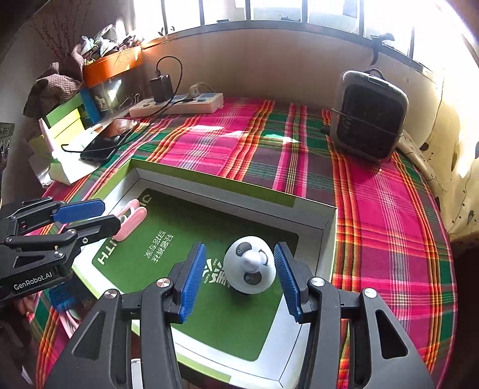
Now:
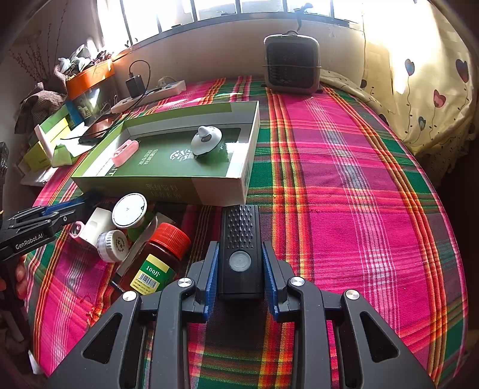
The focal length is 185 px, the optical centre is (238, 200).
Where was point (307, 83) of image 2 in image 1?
[382, 153]
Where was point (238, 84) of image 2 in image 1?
[291, 118]
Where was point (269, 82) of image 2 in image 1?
[336, 135]
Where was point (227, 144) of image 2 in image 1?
hidden
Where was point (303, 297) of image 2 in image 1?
on the gripper
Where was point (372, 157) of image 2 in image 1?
[425, 300]
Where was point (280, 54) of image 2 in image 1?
[362, 104]
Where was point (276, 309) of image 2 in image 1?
on the gripper
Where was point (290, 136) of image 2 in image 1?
[358, 263]
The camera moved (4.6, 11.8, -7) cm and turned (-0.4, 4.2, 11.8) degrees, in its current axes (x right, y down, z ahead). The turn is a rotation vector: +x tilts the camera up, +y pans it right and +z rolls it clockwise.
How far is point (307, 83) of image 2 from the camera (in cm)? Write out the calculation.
Same point in image 1: (382, 153)
Lens distortion: too large to triangulate
Depth ≈ 29.6 cm
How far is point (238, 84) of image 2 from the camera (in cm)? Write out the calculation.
Same point in image 1: (291, 118)
Lens distortion: too large to triangulate
Depth ≈ 41.2 cm
